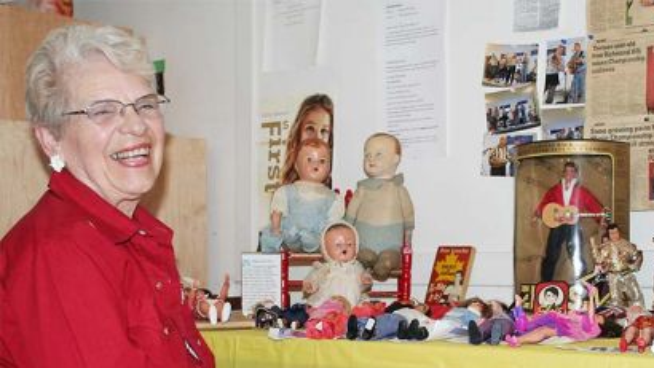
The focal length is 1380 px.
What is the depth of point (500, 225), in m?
3.01
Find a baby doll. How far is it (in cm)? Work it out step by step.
Location: (382, 207)
Edges: (382, 133), (382, 279)
Span in the image = 279 - 133 = 146 px
Real span ≈ 30.6 cm
Distance = focal length · real span / span in the image = 1380 · 30.6 / 146 = 289.2 cm
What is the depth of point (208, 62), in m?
3.55
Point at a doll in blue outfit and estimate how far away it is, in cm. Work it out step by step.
Location: (303, 203)
Edges: (287, 247), (324, 142)
Span in the image = √((324 - 287)² + (247 - 142)²) = 111 px
Real span ≈ 23.9 cm
Distance = focal length · real span / span in the image = 1380 · 23.9 / 111 = 297.1 cm
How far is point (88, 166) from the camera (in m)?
2.05
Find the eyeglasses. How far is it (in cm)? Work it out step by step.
Location: (118, 107)
Edges: (63, 115), (169, 101)
Span in the image = √((169 - 63)² + (115 - 101)²) = 107 px
Real span ≈ 15.9 cm
Distance = focal length · real span / span in the image = 1380 · 15.9 / 107 = 205.1 cm
